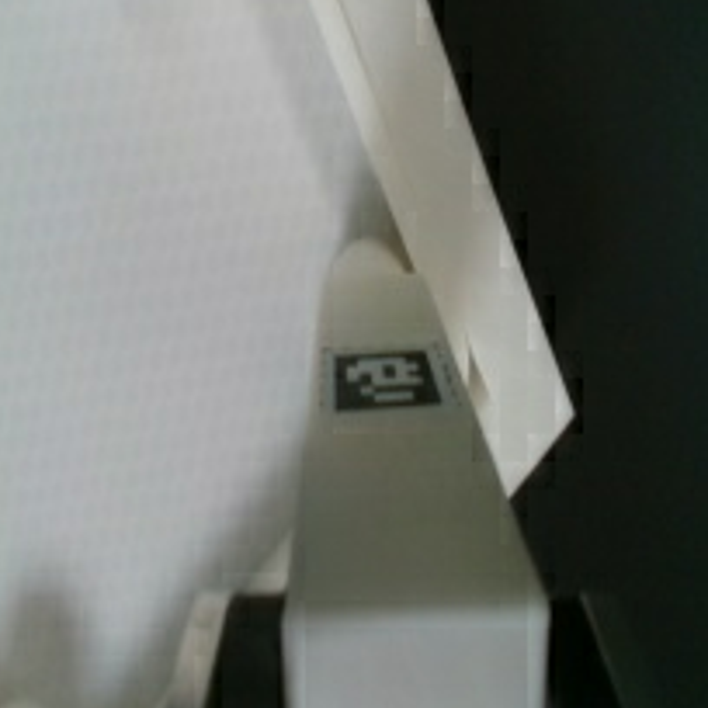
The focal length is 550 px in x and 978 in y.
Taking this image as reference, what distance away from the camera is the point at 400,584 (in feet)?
0.226

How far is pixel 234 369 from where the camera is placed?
0.637ft

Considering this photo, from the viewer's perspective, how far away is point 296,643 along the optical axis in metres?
0.066

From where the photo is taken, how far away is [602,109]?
0.187 meters

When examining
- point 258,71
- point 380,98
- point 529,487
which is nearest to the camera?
point 380,98

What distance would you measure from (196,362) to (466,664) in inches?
5.72

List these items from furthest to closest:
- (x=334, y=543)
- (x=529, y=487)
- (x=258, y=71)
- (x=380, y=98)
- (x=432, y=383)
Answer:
(x=529, y=487), (x=258, y=71), (x=380, y=98), (x=432, y=383), (x=334, y=543)

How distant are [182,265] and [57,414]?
0.054 metres

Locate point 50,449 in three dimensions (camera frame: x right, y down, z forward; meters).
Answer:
(-0.107, 0.019, 0.197)

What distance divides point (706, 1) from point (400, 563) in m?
0.180

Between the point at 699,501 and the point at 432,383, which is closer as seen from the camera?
the point at 432,383

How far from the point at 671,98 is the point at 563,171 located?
39 millimetres

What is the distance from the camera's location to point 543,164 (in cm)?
18.9

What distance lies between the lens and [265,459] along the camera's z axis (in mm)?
200

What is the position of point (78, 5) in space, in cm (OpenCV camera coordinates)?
(-8.7, -6.2, 17.5)

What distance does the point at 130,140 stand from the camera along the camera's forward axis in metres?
0.182

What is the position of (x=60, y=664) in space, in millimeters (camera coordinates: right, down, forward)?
(-110, 65, 209)

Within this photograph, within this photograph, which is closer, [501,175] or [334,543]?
[334,543]

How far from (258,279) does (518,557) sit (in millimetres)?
133

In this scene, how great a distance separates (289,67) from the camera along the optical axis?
0.180 meters

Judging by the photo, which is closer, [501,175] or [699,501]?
[501,175]

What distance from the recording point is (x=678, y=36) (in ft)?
0.605

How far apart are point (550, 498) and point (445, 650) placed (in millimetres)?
154
